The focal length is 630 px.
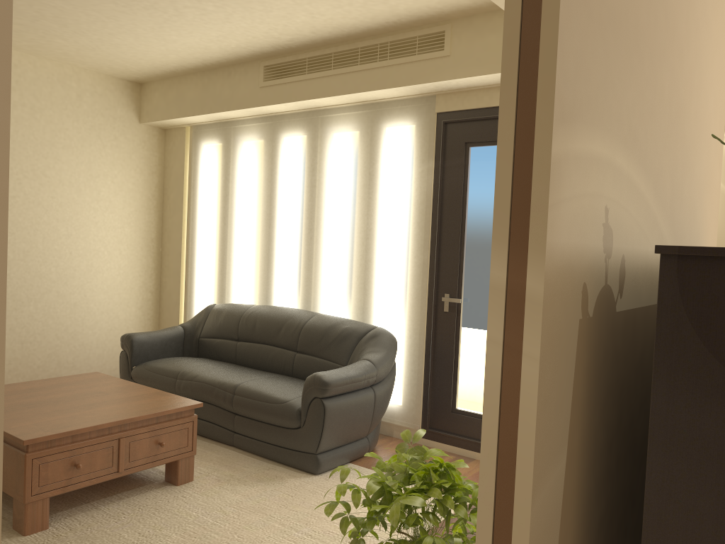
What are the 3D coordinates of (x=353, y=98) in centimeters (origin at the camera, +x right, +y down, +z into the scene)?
(-7, -134, 487)

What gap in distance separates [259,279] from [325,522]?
282 centimetres

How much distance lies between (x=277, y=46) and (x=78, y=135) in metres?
2.26

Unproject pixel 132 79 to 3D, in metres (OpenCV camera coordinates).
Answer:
(-2.27, -1.90, 6.20)

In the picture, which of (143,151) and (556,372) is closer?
(556,372)

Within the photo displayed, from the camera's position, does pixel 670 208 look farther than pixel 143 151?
No

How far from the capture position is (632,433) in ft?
5.78

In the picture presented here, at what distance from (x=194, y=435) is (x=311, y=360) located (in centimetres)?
121

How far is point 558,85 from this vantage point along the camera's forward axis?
1165 mm

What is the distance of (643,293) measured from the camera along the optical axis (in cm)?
177

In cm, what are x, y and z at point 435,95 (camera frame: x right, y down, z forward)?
(53, -129, 460)

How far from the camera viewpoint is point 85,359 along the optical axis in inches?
239

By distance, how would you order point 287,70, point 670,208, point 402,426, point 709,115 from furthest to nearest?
point 287,70, point 402,426, point 709,115, point 670,208

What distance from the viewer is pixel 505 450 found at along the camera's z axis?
3.98ft

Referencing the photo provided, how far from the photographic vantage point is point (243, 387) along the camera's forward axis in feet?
14.4

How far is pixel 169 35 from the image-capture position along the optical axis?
4.79 meters

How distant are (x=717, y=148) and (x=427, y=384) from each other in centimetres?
267

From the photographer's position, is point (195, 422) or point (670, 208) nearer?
point (670, 208)

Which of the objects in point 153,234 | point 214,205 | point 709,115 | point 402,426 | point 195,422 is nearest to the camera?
point 709,115

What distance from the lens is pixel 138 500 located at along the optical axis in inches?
137

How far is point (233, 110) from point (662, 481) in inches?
195

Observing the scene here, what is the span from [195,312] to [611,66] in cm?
544

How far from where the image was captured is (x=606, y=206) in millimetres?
1440
